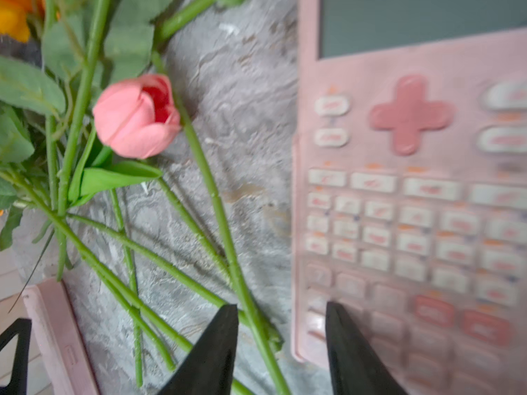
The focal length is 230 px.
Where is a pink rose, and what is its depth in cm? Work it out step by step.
Position in the image: (137, 118)
Endpoints: (96, 130), (174, 107)
Size in pixels = sqrt((174 - 96)^2 + (130 - 107)^2) = 81 px
Actual size: about 4.2 cm
Depth = focal length * actual size / size in pixels = 230 * 4.2 / 81 = 11.9 cm
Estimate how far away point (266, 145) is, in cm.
11.8
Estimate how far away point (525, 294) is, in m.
0.063
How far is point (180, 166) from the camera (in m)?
0.156
